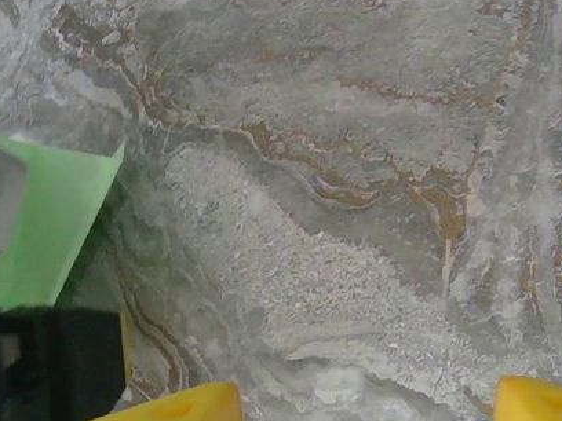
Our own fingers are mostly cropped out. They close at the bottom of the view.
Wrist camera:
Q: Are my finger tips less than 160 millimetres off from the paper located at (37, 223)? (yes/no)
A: No.
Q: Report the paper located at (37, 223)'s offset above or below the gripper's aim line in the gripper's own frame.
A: Down by 68 millimetres.
